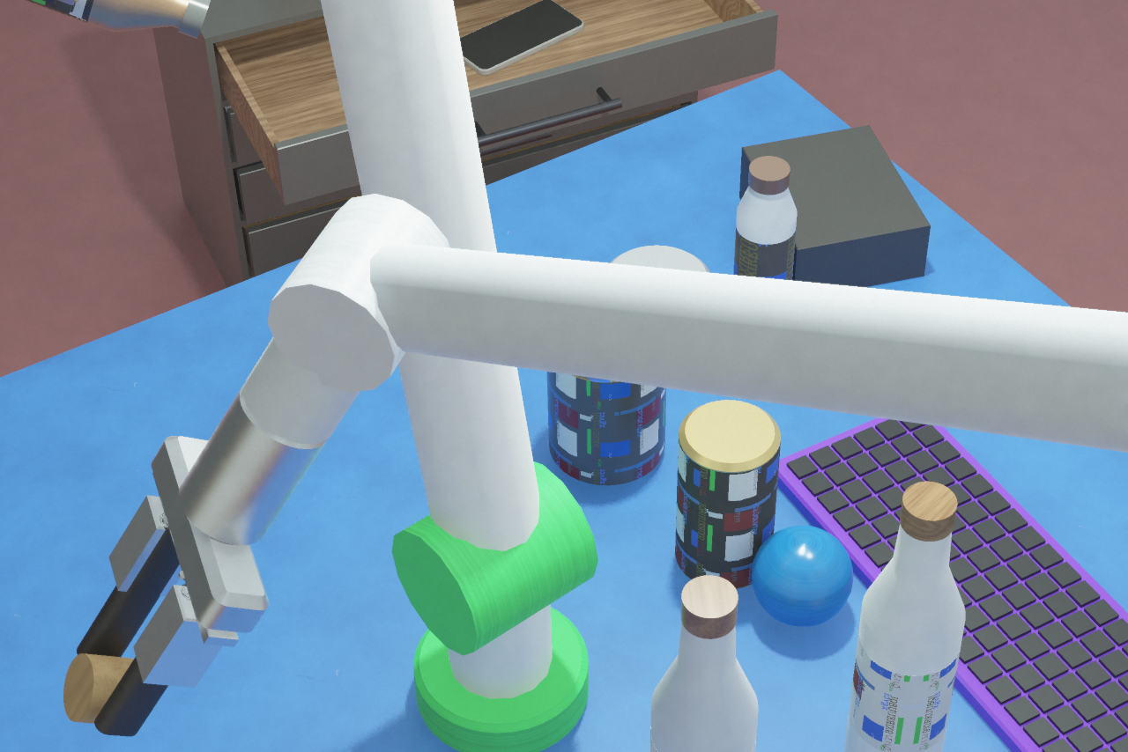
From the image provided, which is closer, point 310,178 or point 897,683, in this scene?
point 897,683

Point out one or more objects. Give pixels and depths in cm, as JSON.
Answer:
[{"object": "bottle", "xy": [766, 222], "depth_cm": 155.8}]

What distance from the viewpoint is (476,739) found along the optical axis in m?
1.314

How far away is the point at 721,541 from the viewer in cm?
139.1

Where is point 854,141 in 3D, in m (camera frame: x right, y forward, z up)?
(0.234, 1.703, 0.189)

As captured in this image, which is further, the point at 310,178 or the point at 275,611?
the point at 310,178

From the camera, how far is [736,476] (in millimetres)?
1348

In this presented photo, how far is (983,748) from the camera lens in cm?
133.0

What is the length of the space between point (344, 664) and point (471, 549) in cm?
20.2

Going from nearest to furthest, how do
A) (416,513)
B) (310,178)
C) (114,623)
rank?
(114,623) < (416,513) < (310,178)

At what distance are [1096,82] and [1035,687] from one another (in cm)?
171.9

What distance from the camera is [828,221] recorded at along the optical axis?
5.347ft

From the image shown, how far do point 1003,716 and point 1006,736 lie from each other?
1.3 centimetres

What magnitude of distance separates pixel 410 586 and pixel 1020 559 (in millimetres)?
424

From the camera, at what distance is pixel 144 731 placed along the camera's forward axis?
4.431 feet

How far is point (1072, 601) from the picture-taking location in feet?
4.574

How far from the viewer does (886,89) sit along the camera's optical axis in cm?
289.4

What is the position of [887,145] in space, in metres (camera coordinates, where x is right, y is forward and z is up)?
(0.429, 2.802, 0.305)
